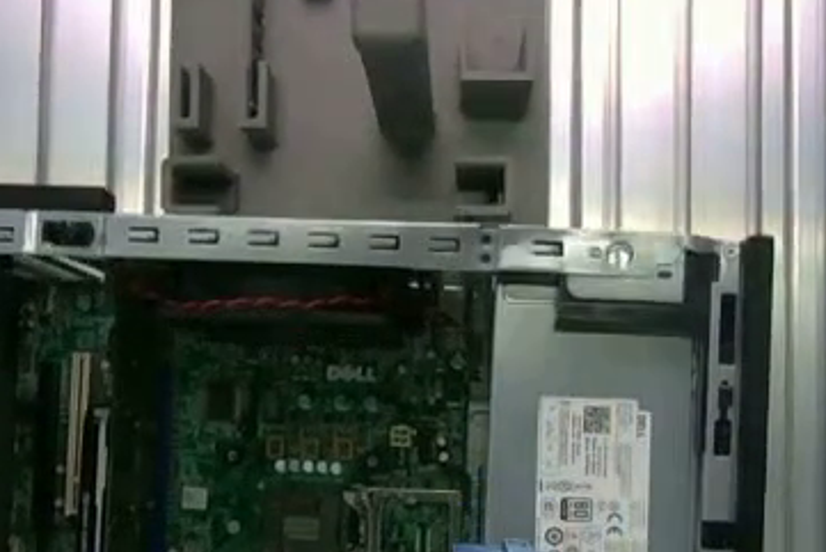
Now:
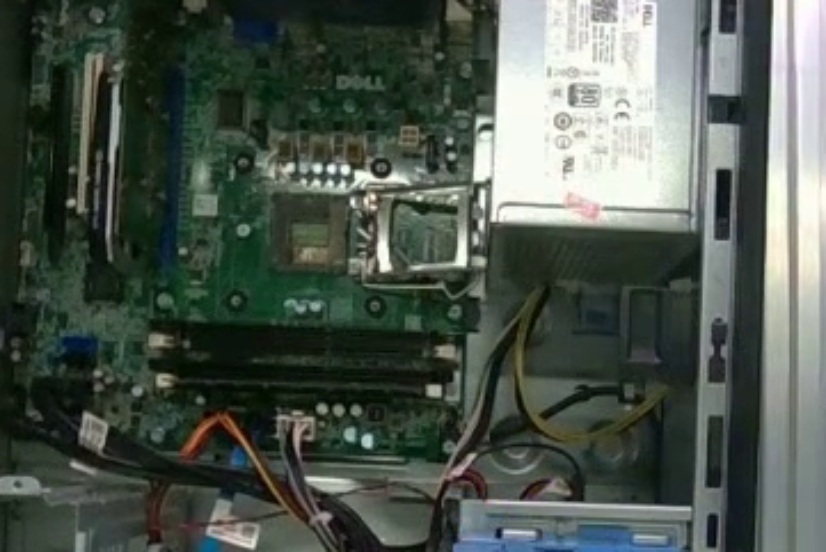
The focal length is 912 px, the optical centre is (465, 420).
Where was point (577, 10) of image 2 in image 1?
[570, 421]
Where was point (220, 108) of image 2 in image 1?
[209, 399]
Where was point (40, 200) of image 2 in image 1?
[27, 492]
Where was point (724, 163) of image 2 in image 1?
out of view
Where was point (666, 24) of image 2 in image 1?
[660, 435]
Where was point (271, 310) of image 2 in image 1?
out of view
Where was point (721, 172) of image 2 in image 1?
out of view
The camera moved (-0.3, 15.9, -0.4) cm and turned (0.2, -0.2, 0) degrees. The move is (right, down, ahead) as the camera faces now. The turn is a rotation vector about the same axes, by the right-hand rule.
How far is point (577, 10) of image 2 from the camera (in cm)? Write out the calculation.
Match in image 1: (570, 421)
Lens distortion: small
Corrected for the turn = (570, 421) rotated by (-0.2, 0.2, 0) degrees = (573, 424)
Shift in y = 424 − 10 = 414 px
Pixels from centre = 424 − 420 = 4 px
Depth = (focal length × move down − pixels from centre × move ahead) ÷ shift = (912 × 15.9 − 4 × (-0.4)) ÷ 414 = (14500.8 − (-1.6)) ÷ 414 = 14502.4 ÷ 414 = 35.0 cm
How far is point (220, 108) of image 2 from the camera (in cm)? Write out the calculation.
Match in image 1: (209, 399)
Lens distortion: small
Corrected for the turn = (209, 399) rotated by (-0.2, 0.2, 0) degrees = (212, 402)
Shift in y = 402 − 108 = 294 px
Pixels from centre = 402 − 420 = -18 px
Depth = (focal length × move down − pixels from centre × move ahead) ÷ shift = (912 × 15.9 − (-18) × (-0.4)) ÷ 294 = (14500.8 − 7.2) ÷ 294 = 14493.6 ÷ 294 = 49.3 cm
